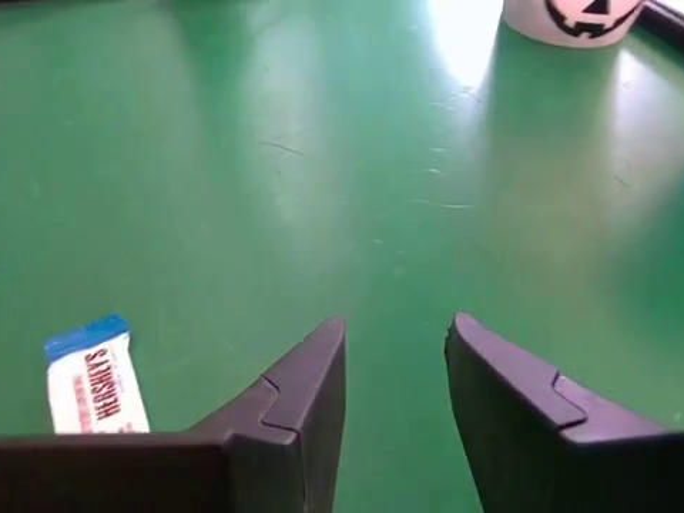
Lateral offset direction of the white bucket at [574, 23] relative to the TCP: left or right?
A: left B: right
B: right
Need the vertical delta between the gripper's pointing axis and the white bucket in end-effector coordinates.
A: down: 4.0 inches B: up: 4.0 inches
B: up: 4.0 inches
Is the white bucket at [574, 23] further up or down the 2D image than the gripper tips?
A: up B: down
A: up
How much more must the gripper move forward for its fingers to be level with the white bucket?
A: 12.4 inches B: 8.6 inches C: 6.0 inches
A: 12.4 inches
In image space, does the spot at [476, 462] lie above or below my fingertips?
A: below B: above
A: below
